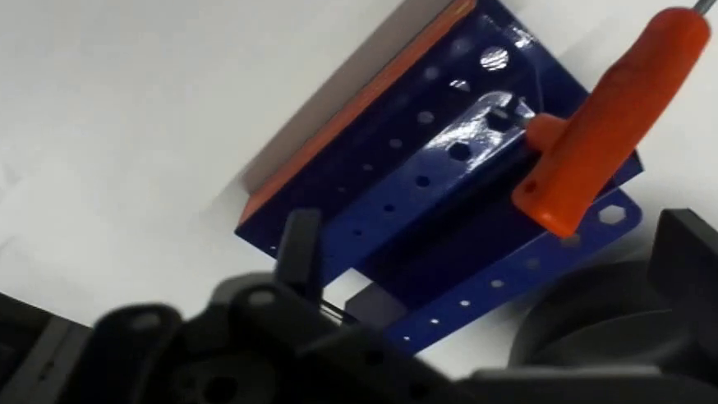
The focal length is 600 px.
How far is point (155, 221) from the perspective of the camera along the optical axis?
42.5cm

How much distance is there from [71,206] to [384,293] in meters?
0.225

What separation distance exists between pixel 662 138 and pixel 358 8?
0.193m

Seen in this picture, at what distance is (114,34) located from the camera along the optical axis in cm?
35.1

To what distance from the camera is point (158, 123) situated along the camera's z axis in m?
0.381

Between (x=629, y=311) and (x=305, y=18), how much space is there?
249 mm

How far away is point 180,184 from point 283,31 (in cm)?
12.8

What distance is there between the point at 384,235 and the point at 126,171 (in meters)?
0.191

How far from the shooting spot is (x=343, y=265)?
1.056ft

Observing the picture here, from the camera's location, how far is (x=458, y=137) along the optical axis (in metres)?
0.282

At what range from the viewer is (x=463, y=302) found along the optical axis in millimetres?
318

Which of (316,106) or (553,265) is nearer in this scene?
(553,265)

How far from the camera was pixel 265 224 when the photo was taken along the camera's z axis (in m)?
0.360

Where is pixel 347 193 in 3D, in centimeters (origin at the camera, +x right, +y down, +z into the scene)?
(-0.6, -0.4, 31.8)

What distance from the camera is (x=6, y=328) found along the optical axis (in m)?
1.276

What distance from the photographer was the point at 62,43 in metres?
0.355

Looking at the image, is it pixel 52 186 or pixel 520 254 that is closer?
pixel 520 254

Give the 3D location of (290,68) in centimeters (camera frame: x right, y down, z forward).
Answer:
(-4.0, -7.8, 35.7)

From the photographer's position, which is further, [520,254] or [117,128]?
[117,128]

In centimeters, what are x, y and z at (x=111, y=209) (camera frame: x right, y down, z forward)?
(-16.8, 0.5, 42.3)

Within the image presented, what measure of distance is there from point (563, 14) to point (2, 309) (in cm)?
132.6
